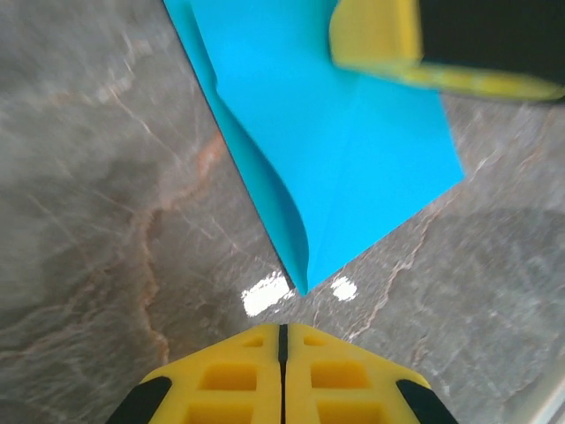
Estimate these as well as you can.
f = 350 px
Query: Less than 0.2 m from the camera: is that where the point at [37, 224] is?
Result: yep
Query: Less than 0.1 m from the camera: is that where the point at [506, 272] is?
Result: nope
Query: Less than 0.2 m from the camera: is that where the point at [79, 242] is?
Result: yep
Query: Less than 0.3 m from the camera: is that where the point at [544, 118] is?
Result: yep
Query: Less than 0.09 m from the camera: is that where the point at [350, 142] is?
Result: nope
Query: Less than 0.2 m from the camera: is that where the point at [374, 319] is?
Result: yep
